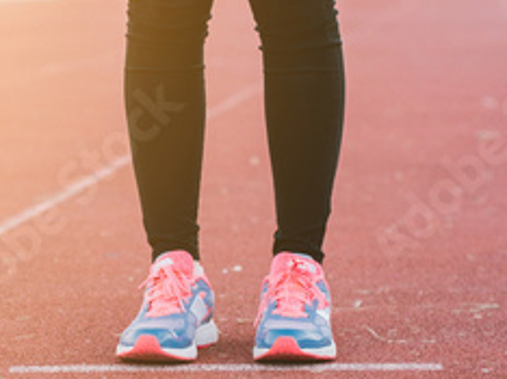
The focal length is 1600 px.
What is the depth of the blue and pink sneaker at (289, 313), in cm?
344.7
